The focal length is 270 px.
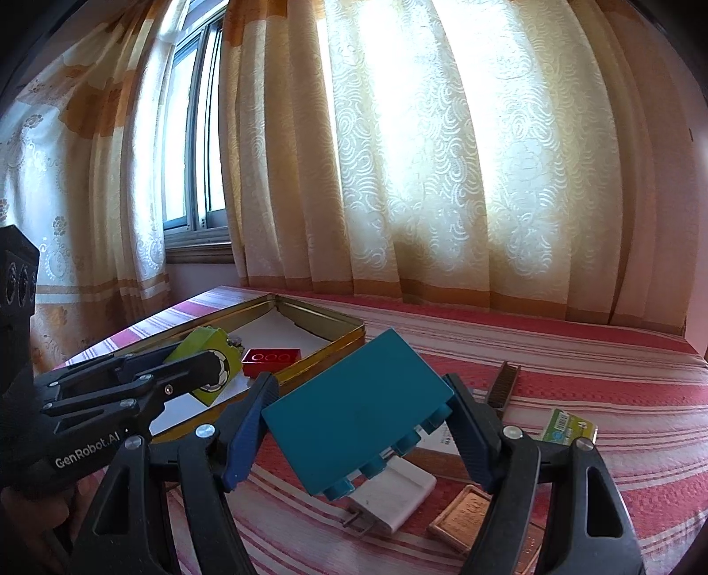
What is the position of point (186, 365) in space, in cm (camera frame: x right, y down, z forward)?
(-9.1, 3.2, 12.2)

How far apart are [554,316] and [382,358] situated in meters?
0.449

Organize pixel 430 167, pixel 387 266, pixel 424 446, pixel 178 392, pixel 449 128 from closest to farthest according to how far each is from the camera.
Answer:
1. pixel 178 392
2. pixel 424 446
3. pixel 449 128
4. pixel 430 167
5. pixel 387 266

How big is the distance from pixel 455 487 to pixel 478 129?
18.41 inches

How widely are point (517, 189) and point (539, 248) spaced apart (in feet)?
0.331

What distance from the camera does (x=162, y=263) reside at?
0.800 m

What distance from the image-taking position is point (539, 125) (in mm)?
277

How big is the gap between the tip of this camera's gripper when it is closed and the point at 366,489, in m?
0.083

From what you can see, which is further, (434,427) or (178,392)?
(178,392)

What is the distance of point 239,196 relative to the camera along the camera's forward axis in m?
0.575

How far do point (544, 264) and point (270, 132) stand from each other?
1.863 feet

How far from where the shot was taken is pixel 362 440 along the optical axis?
0.276ft

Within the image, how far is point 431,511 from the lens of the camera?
138 millimetres

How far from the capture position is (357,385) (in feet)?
0.318

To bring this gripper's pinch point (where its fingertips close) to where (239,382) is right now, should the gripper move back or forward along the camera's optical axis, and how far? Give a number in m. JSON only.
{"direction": "forward", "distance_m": 0.145}

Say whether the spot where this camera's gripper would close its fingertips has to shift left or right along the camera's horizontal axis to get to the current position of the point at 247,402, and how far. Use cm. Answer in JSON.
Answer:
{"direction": "left", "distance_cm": 4.2}

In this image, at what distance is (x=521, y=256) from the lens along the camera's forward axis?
388 millimetres

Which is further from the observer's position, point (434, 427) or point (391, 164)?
point (391, 164)

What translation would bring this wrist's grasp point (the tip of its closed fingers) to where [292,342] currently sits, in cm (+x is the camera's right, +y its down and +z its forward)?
(-8.9, 1.5, 23.3)

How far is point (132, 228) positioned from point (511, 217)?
105.3 cm

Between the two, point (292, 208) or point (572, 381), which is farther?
point (292, 208)

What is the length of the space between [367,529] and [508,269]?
430mm

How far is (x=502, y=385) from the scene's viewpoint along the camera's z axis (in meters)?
0.239

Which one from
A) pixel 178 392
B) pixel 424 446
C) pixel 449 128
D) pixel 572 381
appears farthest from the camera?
pixel 449 128

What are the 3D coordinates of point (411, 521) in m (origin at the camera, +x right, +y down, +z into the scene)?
(0.035, 0.141, 0.133)

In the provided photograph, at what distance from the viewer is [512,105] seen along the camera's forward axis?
0.288m

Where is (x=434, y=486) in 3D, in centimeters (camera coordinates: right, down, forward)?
(5.2, 12.2, 14.8)
